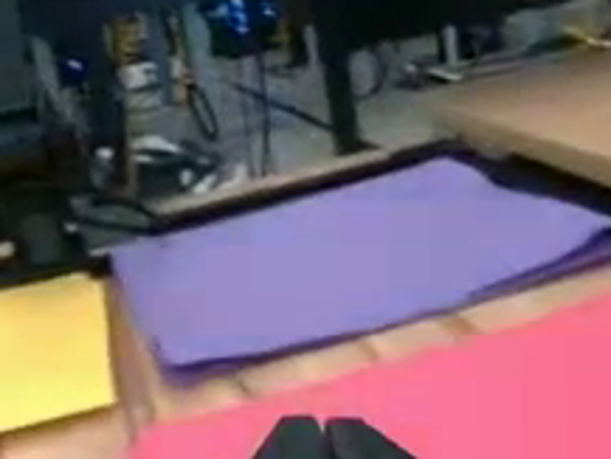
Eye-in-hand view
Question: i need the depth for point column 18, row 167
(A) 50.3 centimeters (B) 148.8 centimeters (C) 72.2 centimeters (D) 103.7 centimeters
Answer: (C)

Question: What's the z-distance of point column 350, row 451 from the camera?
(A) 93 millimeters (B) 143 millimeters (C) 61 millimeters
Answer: (A)

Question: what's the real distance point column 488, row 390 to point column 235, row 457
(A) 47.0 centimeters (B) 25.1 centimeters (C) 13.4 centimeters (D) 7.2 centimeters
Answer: (C)

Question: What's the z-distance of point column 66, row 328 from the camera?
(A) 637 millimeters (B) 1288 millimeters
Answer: (A)

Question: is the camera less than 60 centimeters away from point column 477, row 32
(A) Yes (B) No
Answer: (B)

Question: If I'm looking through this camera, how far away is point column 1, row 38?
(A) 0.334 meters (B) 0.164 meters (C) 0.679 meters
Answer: (C)

